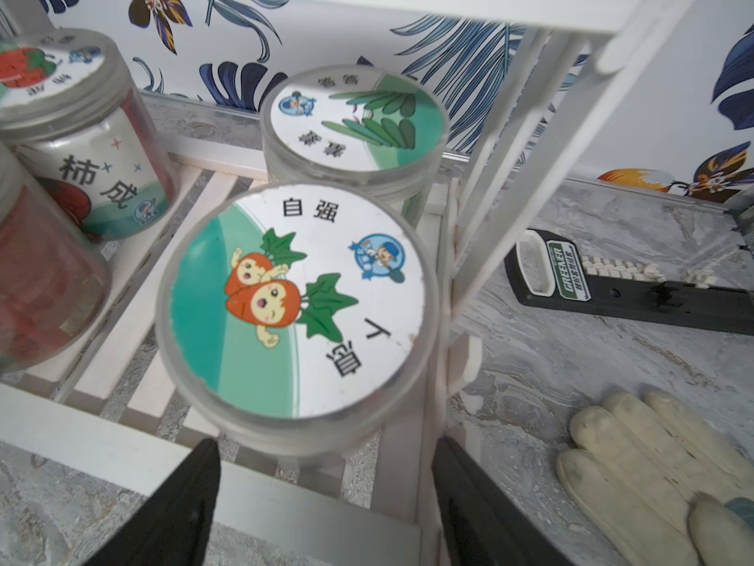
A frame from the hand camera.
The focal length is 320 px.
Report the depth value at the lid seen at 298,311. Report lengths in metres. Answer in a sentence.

The z-distance from the camera to the lid seen at 298,311 is 0.096 m.

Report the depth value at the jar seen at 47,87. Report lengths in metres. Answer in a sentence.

The z-distance from the camera to the jar seen at 47,87 is 0.150 m.

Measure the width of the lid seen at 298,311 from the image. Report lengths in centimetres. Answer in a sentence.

The span of the lid seen at 298,311 from edge to edge is 8.6 cm.

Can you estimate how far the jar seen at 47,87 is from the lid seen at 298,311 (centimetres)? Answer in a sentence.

From the lid seen at 298,311 to the jar seen at 47,87 it is 16.5 cm.

